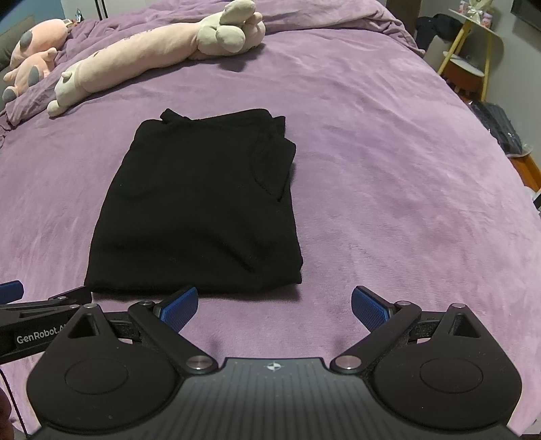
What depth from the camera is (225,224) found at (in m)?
0.229

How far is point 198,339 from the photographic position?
0.649 ft

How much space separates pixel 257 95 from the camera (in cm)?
40.8

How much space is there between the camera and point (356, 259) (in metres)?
0.233

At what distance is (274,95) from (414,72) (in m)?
0.404

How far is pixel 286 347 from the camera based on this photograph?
0.195 meters

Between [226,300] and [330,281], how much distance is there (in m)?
0.095

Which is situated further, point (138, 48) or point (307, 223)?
point (138, 48)

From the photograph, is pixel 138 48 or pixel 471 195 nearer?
pixel 471 195

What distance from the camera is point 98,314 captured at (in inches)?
2.66

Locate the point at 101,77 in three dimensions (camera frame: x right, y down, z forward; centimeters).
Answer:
(-45.7, -40.2, 45.8)

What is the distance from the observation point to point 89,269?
0.701ft

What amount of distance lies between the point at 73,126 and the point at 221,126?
446 mm

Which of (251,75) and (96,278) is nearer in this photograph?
(96,278)

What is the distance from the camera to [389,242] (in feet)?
0.792

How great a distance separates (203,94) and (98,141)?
0.744ft

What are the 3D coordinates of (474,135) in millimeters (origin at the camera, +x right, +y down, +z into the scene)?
(391, -183, 350)

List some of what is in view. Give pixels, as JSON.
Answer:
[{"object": "yellow-legged side table", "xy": [487, 65]}]
